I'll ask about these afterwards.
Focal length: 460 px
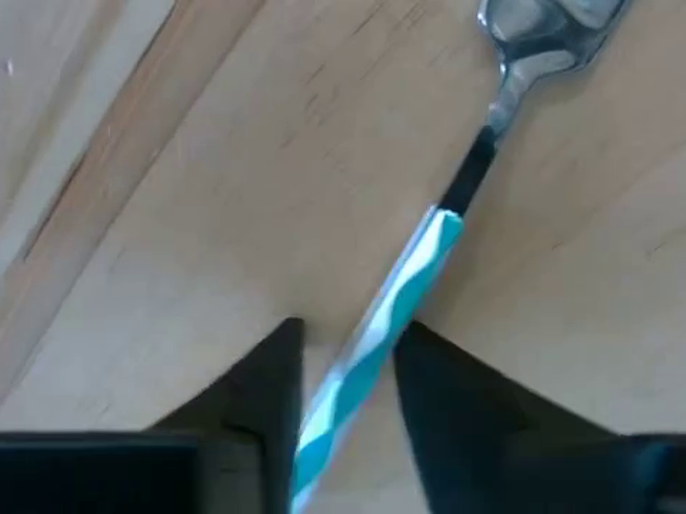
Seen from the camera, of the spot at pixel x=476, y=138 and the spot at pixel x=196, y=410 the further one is the spot at pixel x=476, y=138.
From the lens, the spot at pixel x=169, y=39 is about 8.2 centimeters away.
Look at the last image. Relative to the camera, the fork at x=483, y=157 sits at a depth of 9.4 centimeters.
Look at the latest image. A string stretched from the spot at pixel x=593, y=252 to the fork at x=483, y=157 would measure 3.6 centimeters.
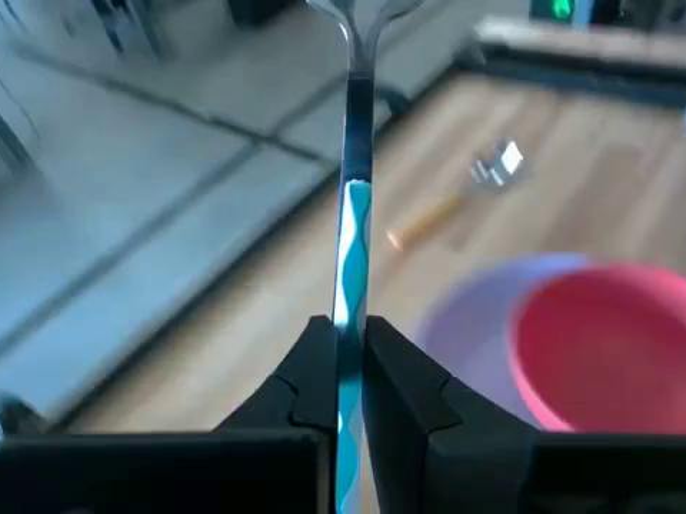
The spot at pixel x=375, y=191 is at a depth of 57.5 centimeters.
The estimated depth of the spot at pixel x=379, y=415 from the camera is 8.2 centimeters.
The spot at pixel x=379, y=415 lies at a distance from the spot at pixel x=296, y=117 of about 246.1 centimeters.
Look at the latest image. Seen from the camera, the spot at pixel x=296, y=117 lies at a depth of 241.1 centimeters.
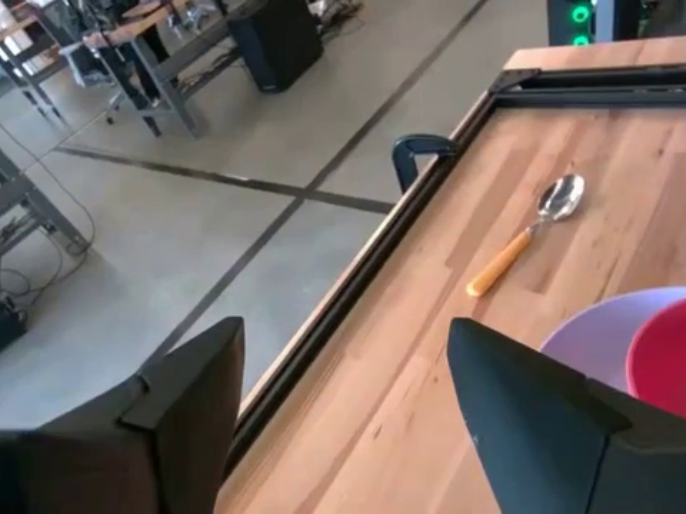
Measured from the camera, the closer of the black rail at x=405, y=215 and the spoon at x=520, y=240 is the spoon.
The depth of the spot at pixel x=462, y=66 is 282.1 centimeters.
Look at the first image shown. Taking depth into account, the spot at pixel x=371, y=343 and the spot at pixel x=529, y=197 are 4.5 centimeters apart.
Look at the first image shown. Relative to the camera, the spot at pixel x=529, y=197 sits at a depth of 10.0 centimeters.
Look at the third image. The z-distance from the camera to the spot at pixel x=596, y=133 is 61.9 centimeters.
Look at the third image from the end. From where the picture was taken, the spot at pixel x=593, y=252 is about 10.7 centimeters away.
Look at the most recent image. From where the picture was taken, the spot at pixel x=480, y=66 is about 275.0 centimeters away.
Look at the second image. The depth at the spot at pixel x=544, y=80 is 67.0 centimeters.
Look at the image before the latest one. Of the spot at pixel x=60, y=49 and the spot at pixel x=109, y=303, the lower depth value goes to the spot at pixel x=109, y=303.
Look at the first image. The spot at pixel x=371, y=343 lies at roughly 9.5 centimeters from the camera.
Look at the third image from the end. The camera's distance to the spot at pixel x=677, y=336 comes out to 11.9 centimeters.
